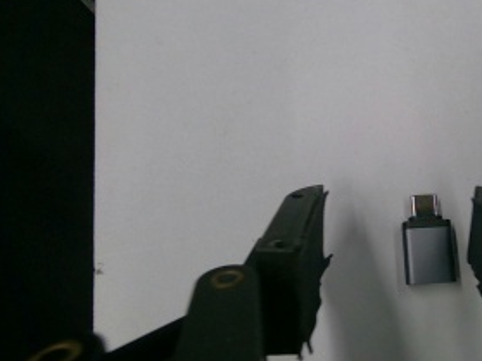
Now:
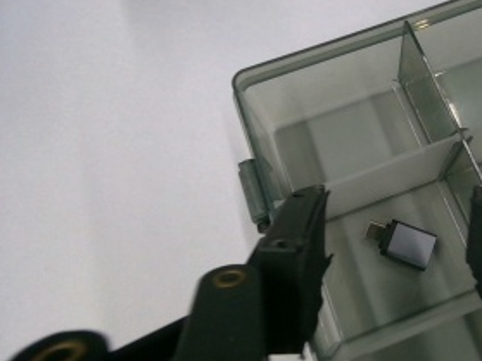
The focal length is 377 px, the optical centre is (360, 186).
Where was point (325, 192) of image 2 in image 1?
on the gripper
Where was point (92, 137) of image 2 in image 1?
out of view
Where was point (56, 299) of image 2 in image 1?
[286, 104]
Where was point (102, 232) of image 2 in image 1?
[342, 39]
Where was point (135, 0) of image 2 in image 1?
out of view
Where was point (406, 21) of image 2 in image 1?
out of view
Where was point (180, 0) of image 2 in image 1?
out of view
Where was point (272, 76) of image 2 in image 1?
out of view
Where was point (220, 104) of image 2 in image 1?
out of view
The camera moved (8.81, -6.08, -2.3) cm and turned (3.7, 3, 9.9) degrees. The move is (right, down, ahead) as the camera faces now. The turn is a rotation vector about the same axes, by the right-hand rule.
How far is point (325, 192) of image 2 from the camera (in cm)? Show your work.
Match in image 1: it moves with the camera, so can't triangulate
Estimated depth ≈ 10.3 cm
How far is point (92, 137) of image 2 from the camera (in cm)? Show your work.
Match in image 1: out of view, so can't triangulate
Estimated depth ≈ 17.2 cm
